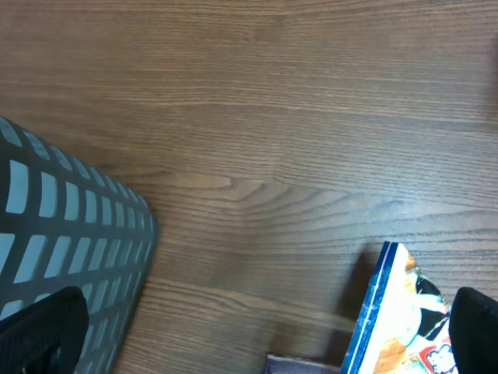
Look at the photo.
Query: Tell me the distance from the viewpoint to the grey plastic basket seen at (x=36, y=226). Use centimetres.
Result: Its depth is about 18.4 cm.
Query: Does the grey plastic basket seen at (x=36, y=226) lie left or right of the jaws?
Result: Should be left.
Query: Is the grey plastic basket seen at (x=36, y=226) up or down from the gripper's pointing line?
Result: Move down.
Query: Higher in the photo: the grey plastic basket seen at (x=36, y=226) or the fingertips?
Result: The grey plastic basket seen at (x=36, y=226) is higher in the photo.
